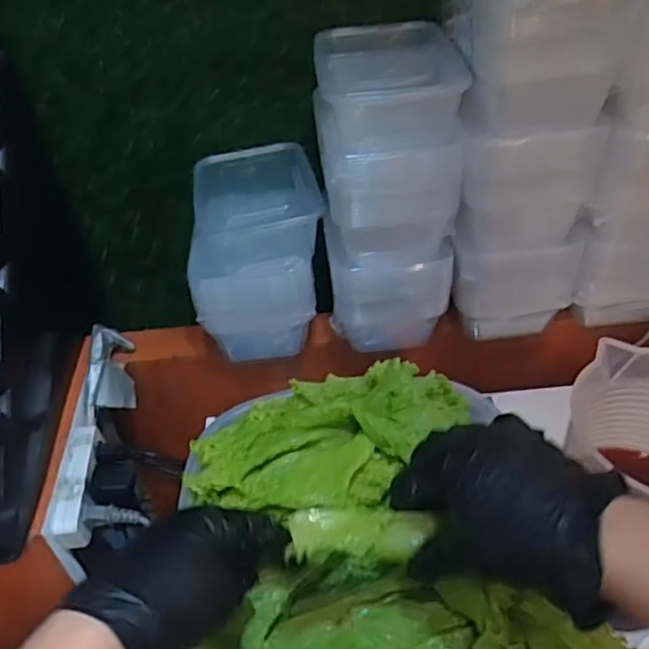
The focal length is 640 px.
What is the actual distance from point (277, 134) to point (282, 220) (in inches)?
5.36

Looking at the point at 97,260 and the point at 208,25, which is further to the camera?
the point at 97,260

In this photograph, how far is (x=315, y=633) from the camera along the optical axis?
16.62 inches

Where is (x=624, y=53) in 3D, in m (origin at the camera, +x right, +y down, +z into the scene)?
(0.234, -0.212, 0.504)

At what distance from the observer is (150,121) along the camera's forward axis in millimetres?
672

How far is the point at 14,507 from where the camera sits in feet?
1.801

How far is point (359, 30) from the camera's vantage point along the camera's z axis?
61.4 centimetres

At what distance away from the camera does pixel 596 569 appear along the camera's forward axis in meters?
0.279

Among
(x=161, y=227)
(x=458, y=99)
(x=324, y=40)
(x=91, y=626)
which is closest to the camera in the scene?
(x=91, y=626)

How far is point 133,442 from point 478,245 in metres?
0.457

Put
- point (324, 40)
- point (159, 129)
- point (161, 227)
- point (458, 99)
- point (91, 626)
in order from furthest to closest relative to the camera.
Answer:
point (161, 227)
point (159, 129)
point (324, 40)
point (458, 99)
point (91, 626)

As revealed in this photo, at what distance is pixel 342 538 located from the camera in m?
0.354

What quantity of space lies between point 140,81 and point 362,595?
518 mm

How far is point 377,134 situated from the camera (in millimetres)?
528

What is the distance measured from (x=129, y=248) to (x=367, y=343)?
0.317 m

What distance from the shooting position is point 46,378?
2.205 feet

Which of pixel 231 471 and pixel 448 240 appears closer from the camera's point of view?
pixel 231 471

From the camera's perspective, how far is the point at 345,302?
0.645 metres

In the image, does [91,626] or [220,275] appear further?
[220,275]

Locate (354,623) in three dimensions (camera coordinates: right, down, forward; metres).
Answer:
(0.019, 0.196, 0.422)

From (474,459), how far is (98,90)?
1.753ft

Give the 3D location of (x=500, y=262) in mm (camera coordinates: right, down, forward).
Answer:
(170, -60, 623)

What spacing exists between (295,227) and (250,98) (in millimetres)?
163
